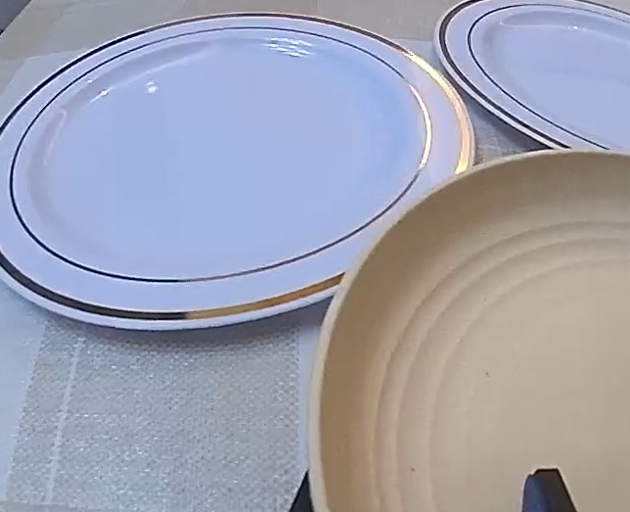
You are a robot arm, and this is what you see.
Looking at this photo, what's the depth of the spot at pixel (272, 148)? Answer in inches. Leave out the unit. 8.5
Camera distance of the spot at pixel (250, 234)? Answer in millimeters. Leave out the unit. 183
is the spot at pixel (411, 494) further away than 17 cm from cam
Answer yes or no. no
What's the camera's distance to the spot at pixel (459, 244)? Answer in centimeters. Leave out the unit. 16.2
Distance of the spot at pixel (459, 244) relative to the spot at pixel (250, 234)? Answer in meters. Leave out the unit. 0.063
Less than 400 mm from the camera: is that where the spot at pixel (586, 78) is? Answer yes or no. yes
